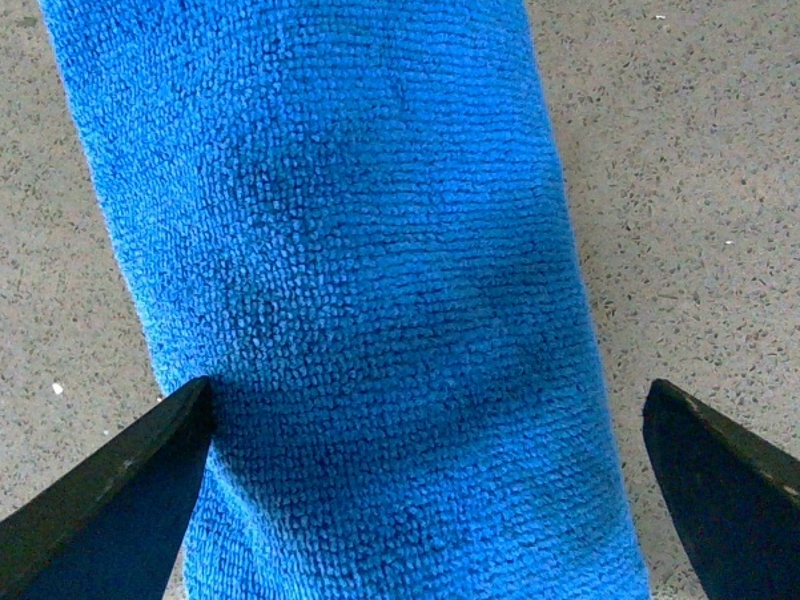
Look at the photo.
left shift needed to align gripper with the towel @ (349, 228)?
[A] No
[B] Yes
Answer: [B] Yes
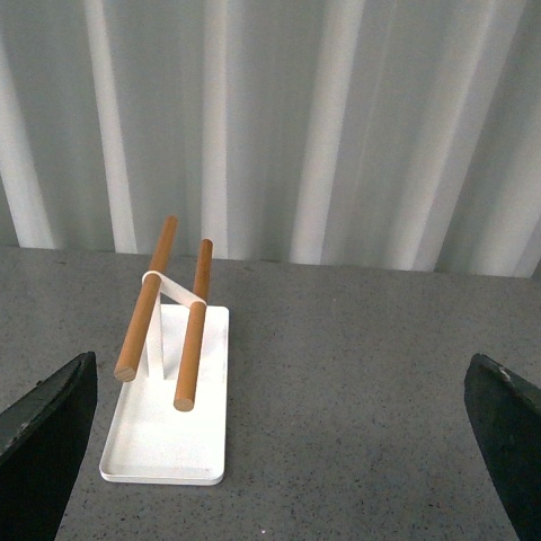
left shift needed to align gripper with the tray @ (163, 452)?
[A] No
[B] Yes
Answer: [B] Yes
